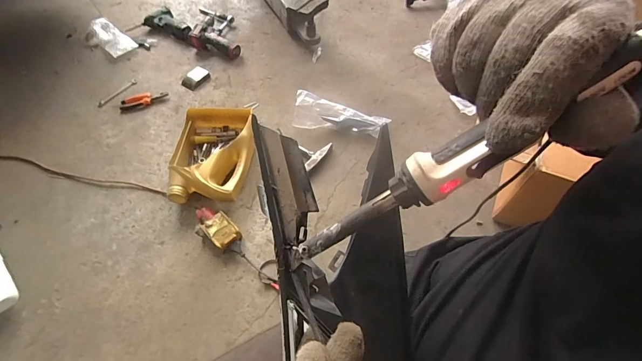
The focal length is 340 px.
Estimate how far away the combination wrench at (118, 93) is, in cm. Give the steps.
Edges: (97, 106), (136, 80)
Real size across the view: about 16.4 cm
Apparent size = sqrt((136 - 97)^2 + (106 - 80)^2) = 47 px
Depth = focal length * real size / apparent size = 340 * 16.4 / 47 = 118.6 cm
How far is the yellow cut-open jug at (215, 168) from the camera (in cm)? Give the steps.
Edges: (211, 107), (211, 199)
Real size across the view: about 26.1 cm
Apparent size = 199 - 107 = 92 px
Depth = focal length * real size / apparent size = 340 * 26.1 / 92 = 96.5 cm
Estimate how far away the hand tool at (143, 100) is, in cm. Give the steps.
Edges: (120, 105), (168, 94)
Real size across the view: about 16.9 cm
Apparent size = sqrt((168 - 120)^2 + (105 - 94)^2) = 49 px
Depth = focal length * real size / apparent size = 340 * 16.9 / 49 = 117.3 cm
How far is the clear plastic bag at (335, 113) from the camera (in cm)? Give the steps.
Edges: (297, 91), (389, 122)
Real size across the view: about 30.0 cm
Apparent size = sqrt((389 - 297)^2 + (122 - 91)^2) = 97 px
Depth = focal length * real size / apparent size = 340 * 30.0 / 97 = 105.2 cm
